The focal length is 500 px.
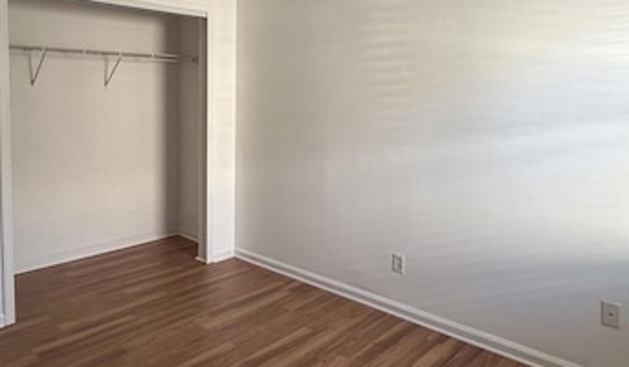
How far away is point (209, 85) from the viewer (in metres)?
3.88

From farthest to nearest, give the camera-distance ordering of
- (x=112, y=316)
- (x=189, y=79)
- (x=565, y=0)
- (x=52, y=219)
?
(x=189, y=79) > (x=52, y=219) > (x=112, y=316) > (x=565, y=0)

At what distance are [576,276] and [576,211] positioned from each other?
1.06ft

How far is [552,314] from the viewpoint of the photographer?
2882 millimetres

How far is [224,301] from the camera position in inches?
134

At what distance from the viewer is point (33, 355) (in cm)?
261

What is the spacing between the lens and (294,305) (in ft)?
11.4

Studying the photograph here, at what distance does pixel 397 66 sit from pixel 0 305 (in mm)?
2842

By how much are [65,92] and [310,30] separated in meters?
2.03

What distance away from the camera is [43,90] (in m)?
3.56

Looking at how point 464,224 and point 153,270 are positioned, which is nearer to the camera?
point 464,224

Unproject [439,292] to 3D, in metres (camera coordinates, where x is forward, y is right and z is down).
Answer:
(3.26, 0.71, 0.63)

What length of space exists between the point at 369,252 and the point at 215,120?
1.57 m

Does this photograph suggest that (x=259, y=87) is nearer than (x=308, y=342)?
No

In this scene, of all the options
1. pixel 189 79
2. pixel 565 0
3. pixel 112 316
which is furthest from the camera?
pixel 189 79

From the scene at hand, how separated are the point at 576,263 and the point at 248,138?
2357 mm

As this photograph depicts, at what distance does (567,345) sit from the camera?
9.38ft

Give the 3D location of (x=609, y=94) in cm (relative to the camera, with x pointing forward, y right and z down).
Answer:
(256, 136, -44)

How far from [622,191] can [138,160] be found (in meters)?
3.53

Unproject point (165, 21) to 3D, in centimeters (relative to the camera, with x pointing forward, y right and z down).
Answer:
(434, -140, -152)

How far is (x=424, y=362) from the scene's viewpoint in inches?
115

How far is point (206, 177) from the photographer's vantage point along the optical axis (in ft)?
13.2

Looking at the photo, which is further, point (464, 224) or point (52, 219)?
point (52, 219)
